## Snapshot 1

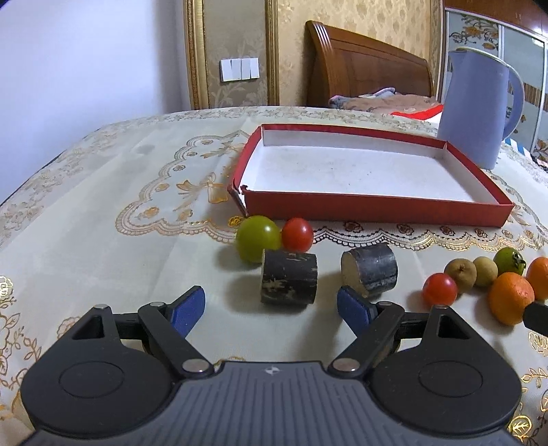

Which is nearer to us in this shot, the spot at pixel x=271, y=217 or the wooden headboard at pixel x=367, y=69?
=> The spot at pixel x=271, y=217.
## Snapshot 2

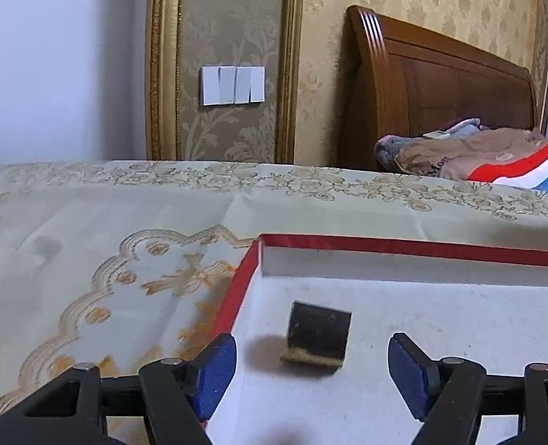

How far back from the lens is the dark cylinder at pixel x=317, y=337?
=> About 20.9 centimeters.
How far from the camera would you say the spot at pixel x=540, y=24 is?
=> About 212.4 centimeters.
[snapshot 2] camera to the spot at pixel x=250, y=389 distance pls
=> About 20.6 centimeters.
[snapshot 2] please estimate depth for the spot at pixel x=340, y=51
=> About 115.4 centimeters.
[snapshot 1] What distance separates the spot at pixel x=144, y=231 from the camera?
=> About 22.7 centimeters.
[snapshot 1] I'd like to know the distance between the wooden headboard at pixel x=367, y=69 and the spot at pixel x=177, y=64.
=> About 110.2 centimeters.
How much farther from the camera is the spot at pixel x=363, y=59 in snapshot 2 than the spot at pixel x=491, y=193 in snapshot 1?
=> 86.9 centimeters.
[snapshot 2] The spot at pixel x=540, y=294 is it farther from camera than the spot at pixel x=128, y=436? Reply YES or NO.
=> YES.
